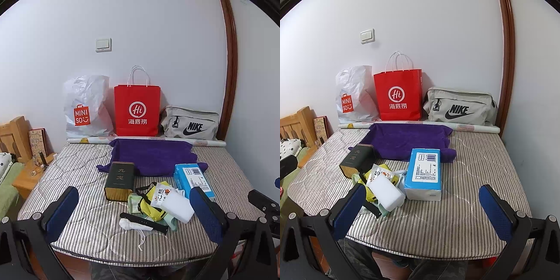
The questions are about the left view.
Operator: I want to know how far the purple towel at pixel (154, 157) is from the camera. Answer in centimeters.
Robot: roughly 55.9 centimetres
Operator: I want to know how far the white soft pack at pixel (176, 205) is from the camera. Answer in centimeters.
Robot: roughly 27.2 centimetres
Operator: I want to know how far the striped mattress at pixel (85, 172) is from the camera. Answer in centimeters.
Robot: roughly 46.4 centimetres
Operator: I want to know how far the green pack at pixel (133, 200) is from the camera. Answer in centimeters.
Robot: roughly 31.8 centimetres
